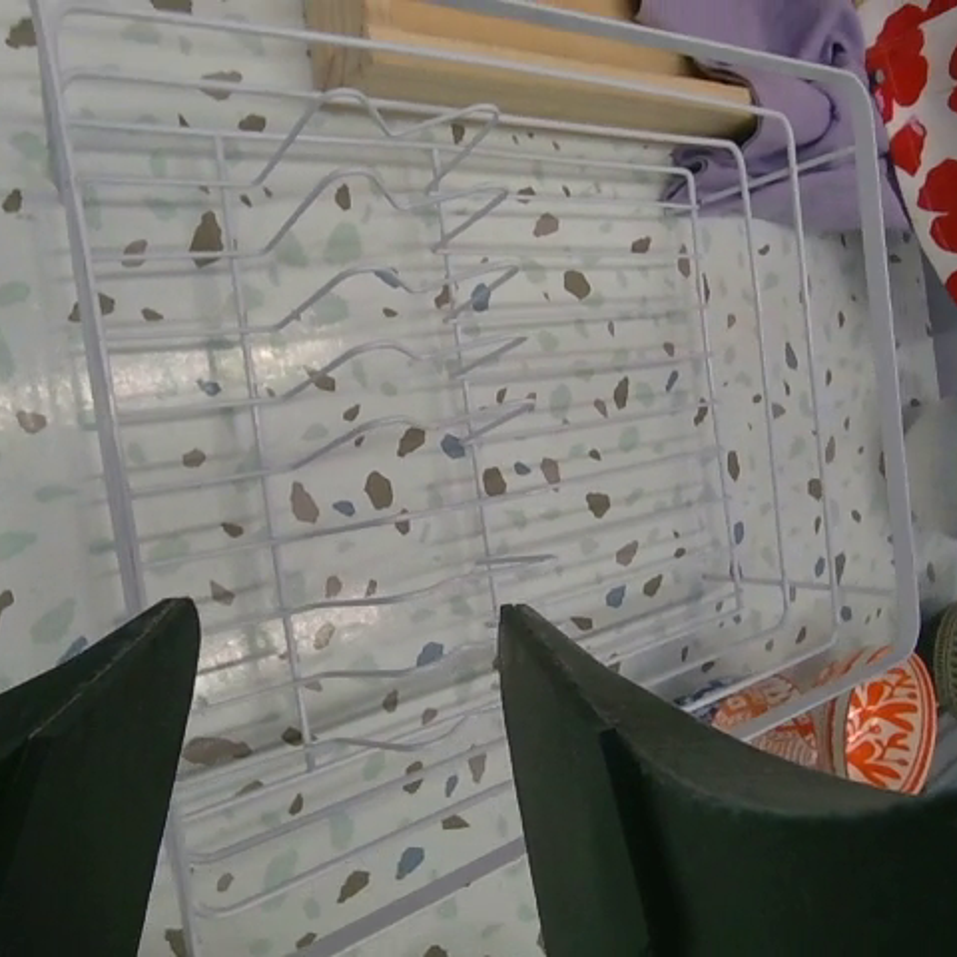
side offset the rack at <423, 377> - Right by 0.027 metres
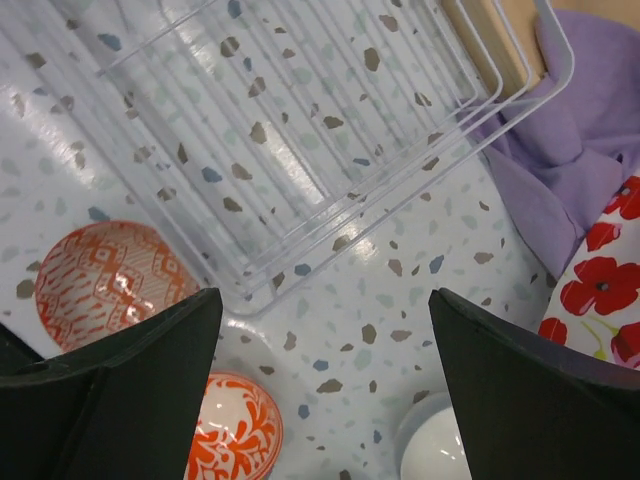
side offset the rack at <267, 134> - Left by 0.054 metres
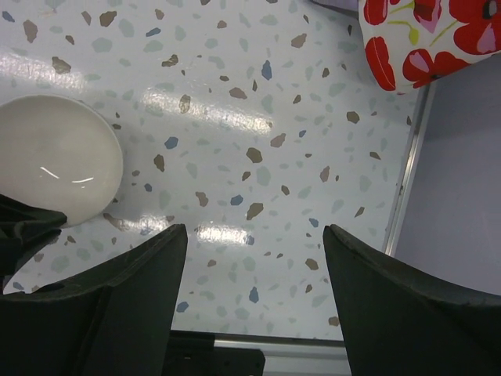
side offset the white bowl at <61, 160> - Left by 0.197 metres
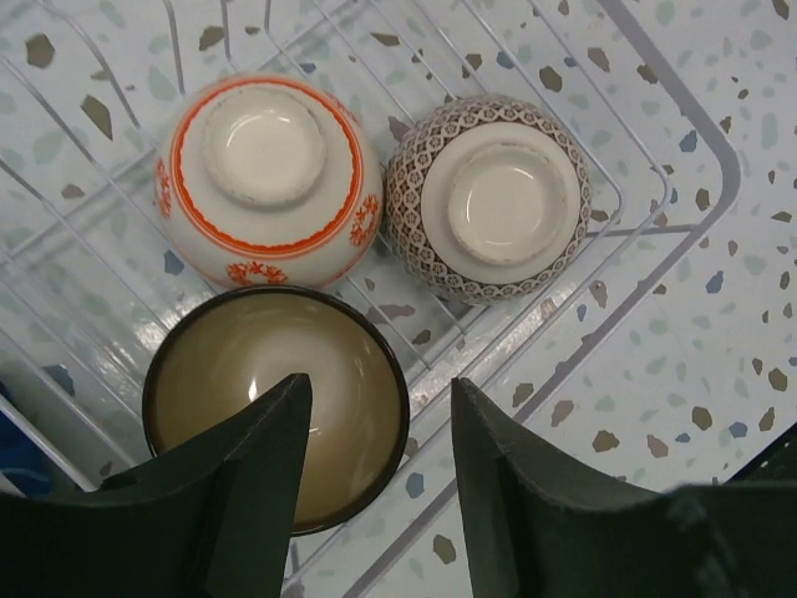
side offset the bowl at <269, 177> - Left by 0.046 metres
